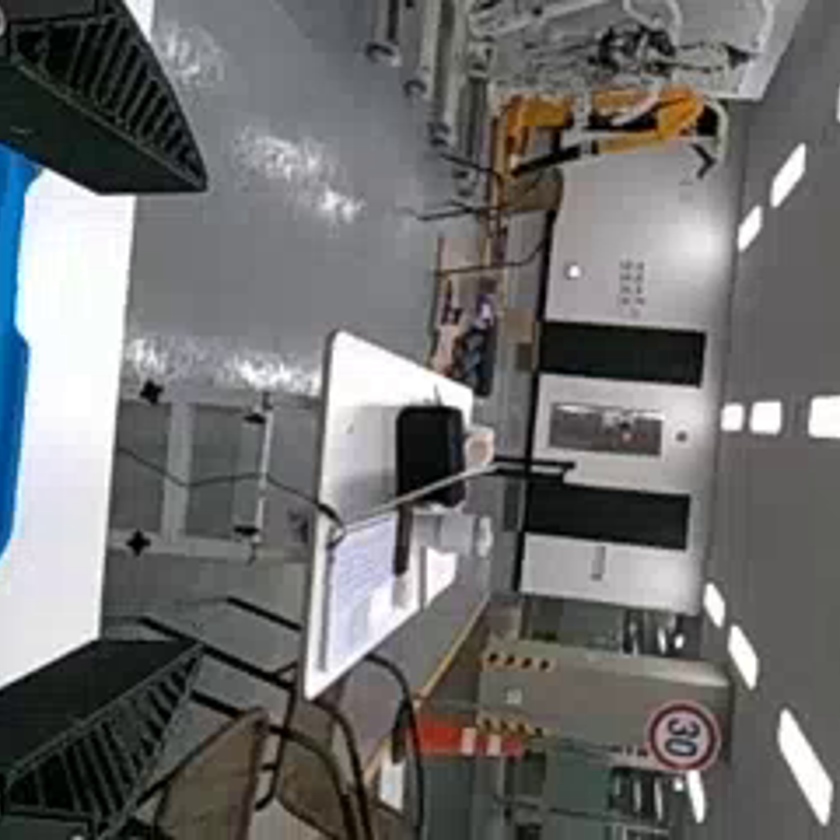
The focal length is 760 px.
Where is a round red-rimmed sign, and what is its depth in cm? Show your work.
Position in the image: (684, 740)
Endpoints: (649, 736), (719, 736)
Apparent size = 719 - 649 = 70 px
Actual size ≈ 43.3 cm
Distance = focal length * actual size / apparent size = 760 * 43.3 / 70 = 470.1 cm
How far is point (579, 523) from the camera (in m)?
9.66
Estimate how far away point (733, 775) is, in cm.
681.2
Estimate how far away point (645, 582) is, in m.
9.53
